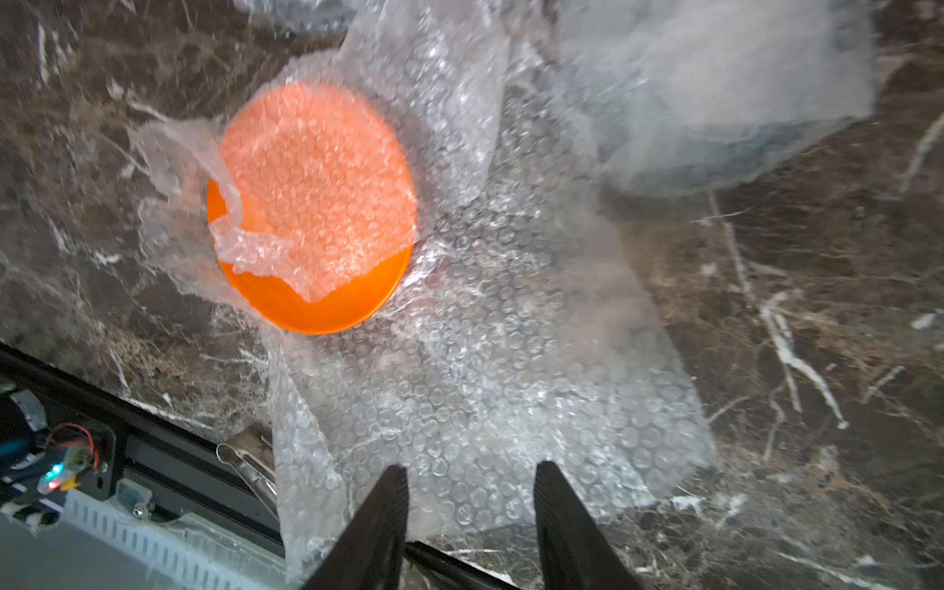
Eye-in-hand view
sideways alignment to the orange plate seen at (326, 316): 10 centimeters left
the orange plate seen at (326, 316) approach-axis distance ahead of gripper: 13 centimeters
